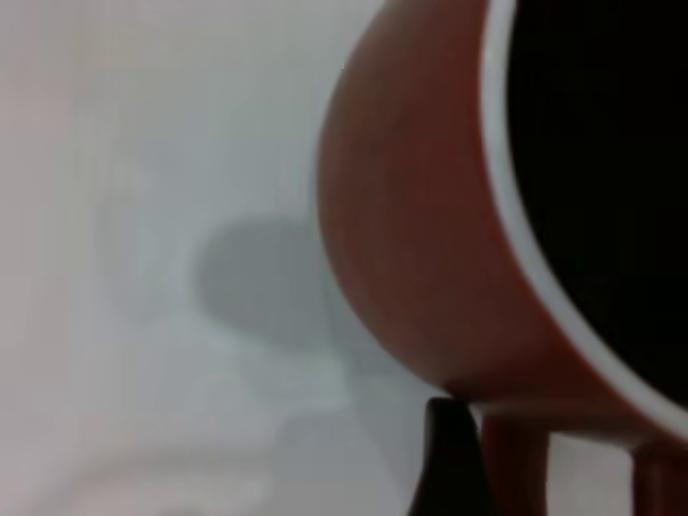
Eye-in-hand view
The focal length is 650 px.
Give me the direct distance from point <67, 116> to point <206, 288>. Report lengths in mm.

I'd say 51 millimetres.

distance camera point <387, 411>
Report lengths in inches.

6.7 inches from the camera.

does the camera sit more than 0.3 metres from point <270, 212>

no

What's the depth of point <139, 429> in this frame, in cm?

Close to 15.8 centimetres.

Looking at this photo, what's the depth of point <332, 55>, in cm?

Looks like 16.5 centimetres.

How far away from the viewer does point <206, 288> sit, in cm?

Roughly 16.1 centimetres from the viewpoint.

